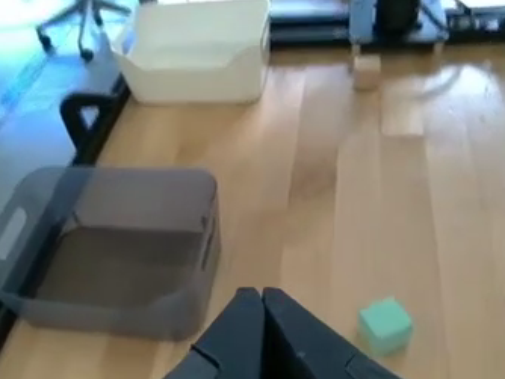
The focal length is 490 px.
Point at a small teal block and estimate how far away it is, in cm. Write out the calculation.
Position in the image: (384, 319)
Edge pixels: (374, 304), (398, 348)
Span in pixels = sqrt((398 - 374)**2 + (348 - 304)**2) = 50 px
Physical span ~ 3.9 cm
Distance from the camera = focal length * physical span / span in pixels = 490 * 3.9 / 50 = 38.2 cm
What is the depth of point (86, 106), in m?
0.667
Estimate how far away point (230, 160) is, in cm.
58.0
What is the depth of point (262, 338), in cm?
8.1
